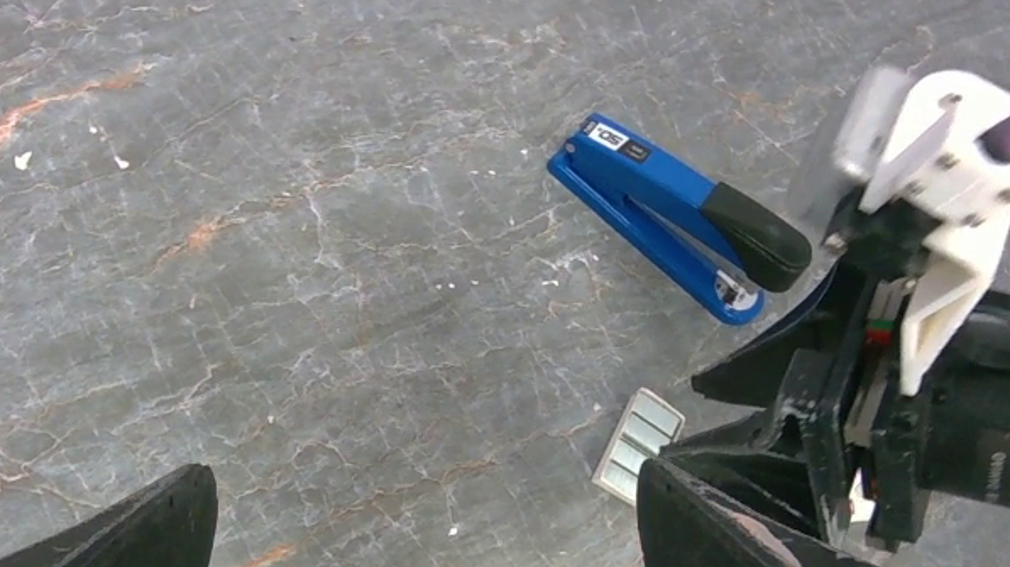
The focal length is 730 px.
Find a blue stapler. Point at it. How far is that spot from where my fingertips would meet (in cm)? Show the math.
Where the fingertips would meet: pixel (423, 479), depth ≈ 14.9 cm
Blue stapler: pixel (713, 237), depth ≈ 39.4 cm
Forward = object depth - fingertip depth = 39.4 - 14.9 = 24.5 cm
Right of the fingertips ≈ 15.4 cm
Down from the fingertips ≈ -10.0 cm
Straight-line distance = √(forward² + right² + down²) = √(24.5² + 15.4² + (-10.0)²) = 30.6 cm
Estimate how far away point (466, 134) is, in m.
0.43
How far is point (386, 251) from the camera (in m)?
0.40
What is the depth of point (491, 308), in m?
0.40
